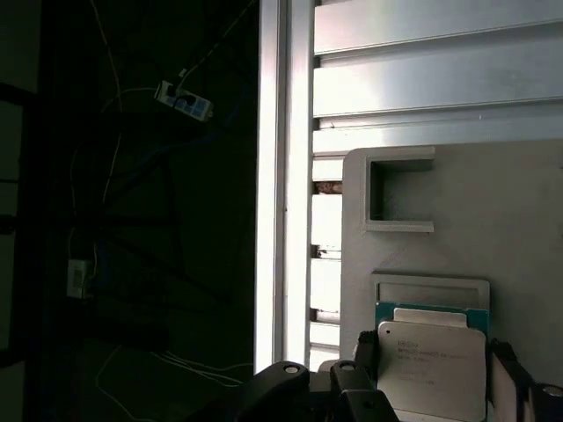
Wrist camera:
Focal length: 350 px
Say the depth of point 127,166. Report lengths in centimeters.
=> 133 centimeters
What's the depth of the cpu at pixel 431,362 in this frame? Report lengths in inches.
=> 5 inches
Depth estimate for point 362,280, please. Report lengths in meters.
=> 0.18 meters
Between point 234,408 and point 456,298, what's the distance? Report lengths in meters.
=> 0.12 meters
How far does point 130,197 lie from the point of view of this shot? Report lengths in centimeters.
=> 132 centimeters
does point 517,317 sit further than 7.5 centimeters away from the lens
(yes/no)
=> Yes
